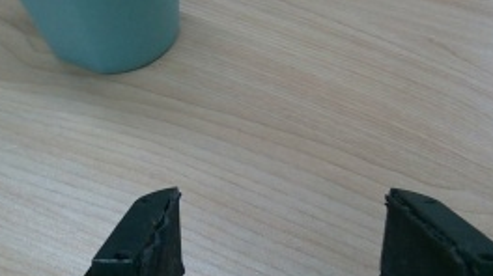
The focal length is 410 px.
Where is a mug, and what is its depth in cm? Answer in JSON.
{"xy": [101, 15], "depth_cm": 17.6}
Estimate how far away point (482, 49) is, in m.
0.222
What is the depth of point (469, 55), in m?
0.218
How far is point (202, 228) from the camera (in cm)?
16.0
